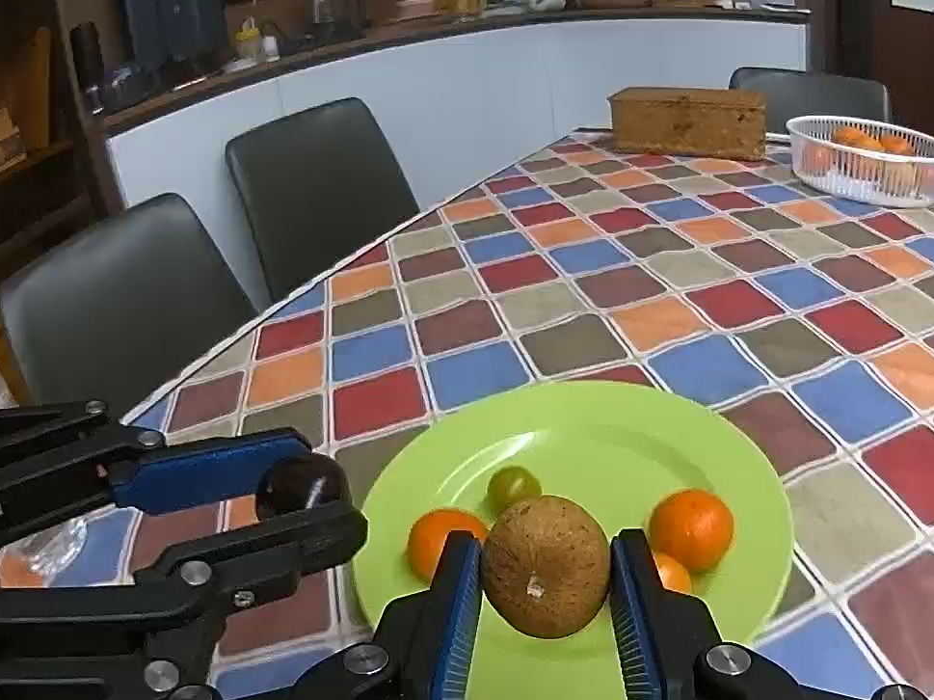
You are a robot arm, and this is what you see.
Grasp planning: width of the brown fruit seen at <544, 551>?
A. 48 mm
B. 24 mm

B

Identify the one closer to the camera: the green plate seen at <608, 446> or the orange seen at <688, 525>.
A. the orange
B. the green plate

A

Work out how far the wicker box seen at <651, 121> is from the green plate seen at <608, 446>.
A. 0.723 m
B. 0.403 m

A

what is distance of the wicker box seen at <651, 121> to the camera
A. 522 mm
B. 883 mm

B

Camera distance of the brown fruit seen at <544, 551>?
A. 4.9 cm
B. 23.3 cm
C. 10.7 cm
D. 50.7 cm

C

